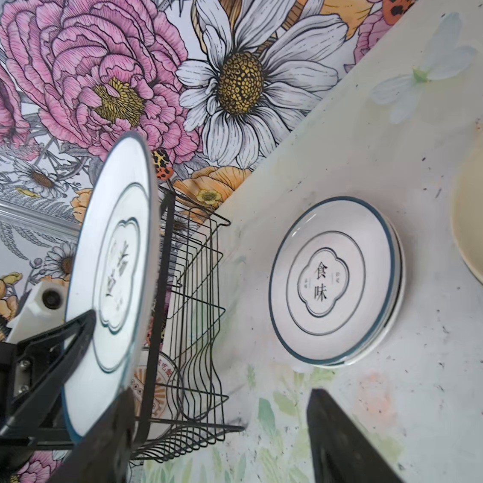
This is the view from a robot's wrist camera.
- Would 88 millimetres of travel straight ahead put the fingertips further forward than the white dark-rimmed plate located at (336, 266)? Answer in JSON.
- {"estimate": false}
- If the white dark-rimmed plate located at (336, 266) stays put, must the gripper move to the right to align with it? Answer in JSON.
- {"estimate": true}
